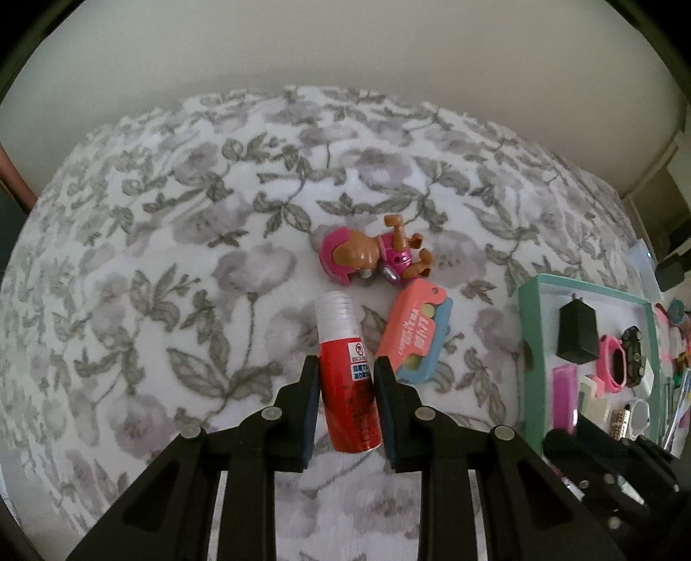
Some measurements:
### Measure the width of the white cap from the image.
roughly 0.7 inches

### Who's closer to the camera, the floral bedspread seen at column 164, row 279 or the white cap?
the white cap

